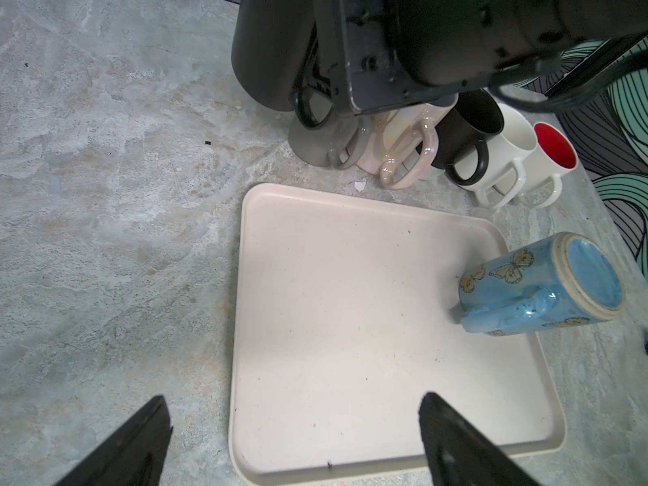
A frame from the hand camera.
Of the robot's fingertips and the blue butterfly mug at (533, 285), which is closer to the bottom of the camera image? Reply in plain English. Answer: The robot's fingertips are nearer the bottom of the camera image than the blue butterfly mug at (533, 285).
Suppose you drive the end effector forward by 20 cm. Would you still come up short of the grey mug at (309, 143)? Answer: yes
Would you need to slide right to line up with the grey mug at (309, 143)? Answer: yes
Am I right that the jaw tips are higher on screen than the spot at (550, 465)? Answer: Yes.
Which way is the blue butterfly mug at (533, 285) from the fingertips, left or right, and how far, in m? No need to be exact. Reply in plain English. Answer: Relative to the jaws, the side-to-side position of the blue butterfly mug at (533, 285) is 0.24 m to the right.
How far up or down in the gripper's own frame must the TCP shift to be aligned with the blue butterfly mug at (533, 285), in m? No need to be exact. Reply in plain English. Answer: The up/down offset of the blue butterfly mug at (533, 285) from the tool axis, in the gripper's frame, is 0.07 m down.
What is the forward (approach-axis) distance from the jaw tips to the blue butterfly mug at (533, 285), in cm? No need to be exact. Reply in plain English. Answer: In the gripper's forward direction, the gap from the tips to the blue butterfly mug at (533, 285) measures 16 cm.
